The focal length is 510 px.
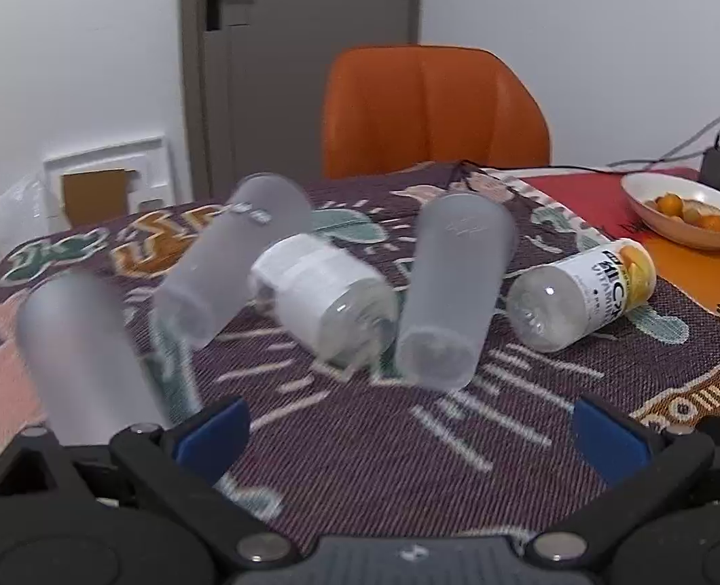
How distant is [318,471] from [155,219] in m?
0.39

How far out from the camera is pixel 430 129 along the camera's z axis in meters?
0.92

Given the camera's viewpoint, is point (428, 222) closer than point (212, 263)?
No

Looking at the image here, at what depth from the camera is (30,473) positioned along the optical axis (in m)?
0.08

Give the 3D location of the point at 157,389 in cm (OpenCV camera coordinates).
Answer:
(-13.6, 6.5, 31.6)

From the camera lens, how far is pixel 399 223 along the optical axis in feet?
1.72

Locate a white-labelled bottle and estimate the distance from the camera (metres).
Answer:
[322, 300], 0.313 metres

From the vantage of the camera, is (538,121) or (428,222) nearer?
(428,222)

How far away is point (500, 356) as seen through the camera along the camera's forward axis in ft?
1.14

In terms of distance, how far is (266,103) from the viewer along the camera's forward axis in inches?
64.85

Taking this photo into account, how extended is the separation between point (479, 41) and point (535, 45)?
26.2 cm

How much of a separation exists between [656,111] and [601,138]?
0.18 metres

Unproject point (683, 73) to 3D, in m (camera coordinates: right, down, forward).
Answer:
(0.642, -0.443, 0.796)

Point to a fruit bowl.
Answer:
[689, 212]

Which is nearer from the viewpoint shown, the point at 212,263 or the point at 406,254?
the point at 212,263

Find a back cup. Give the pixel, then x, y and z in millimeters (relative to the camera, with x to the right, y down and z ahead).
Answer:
(227, 259), at (-97, -23, 363)

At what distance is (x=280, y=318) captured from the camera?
35.3 centimetres

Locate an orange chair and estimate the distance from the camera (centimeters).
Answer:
(431, 110), 90.8 centimeters

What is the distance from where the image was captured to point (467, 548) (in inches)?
2.33

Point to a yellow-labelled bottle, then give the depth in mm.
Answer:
(587, 293), 323 mm

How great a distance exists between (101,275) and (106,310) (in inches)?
7.16

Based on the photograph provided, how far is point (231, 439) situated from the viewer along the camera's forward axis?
0.12m
